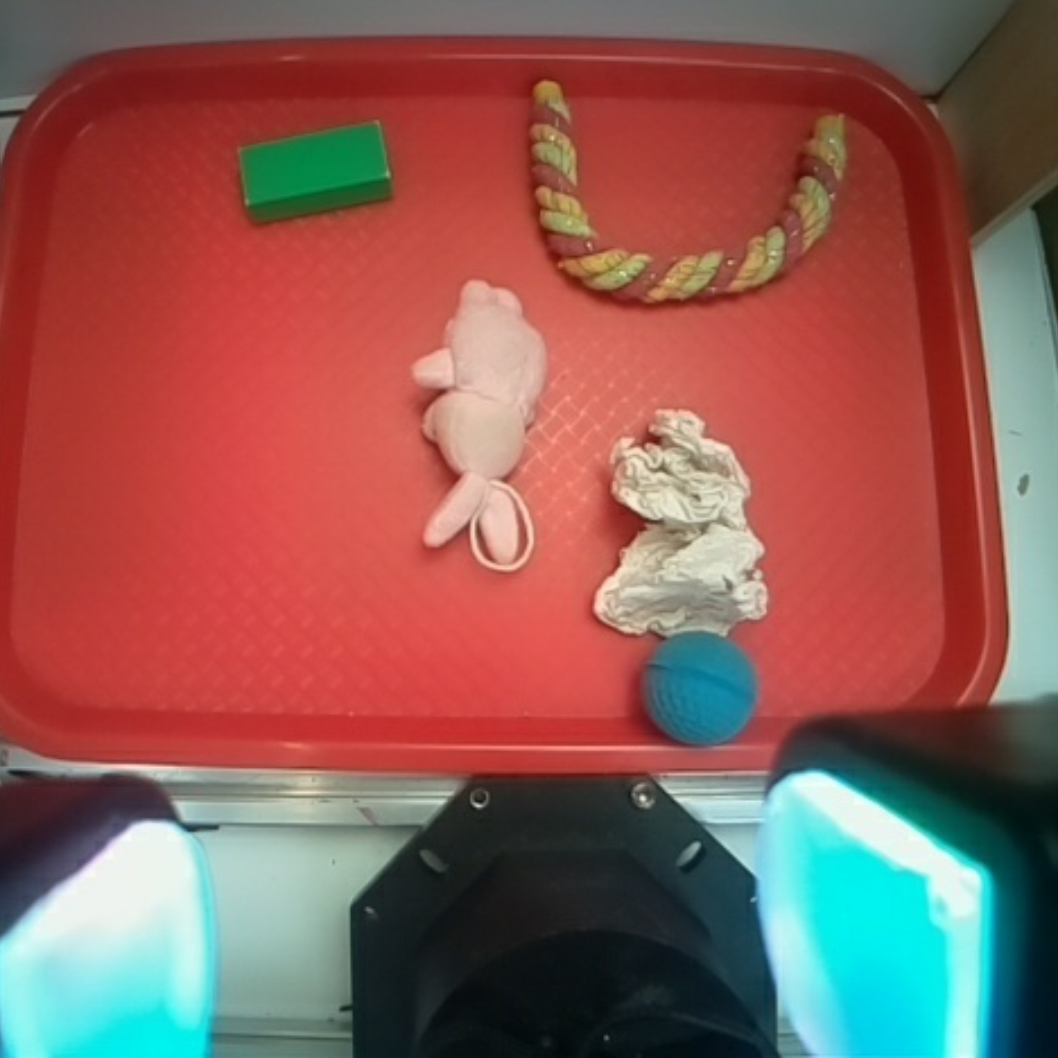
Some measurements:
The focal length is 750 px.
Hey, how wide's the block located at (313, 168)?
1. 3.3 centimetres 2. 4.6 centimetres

1

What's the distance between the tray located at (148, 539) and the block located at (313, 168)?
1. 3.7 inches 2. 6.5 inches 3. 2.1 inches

2

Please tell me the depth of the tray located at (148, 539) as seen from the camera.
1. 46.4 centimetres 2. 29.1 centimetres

2

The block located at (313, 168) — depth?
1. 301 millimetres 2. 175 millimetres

1

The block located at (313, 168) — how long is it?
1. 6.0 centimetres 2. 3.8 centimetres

1

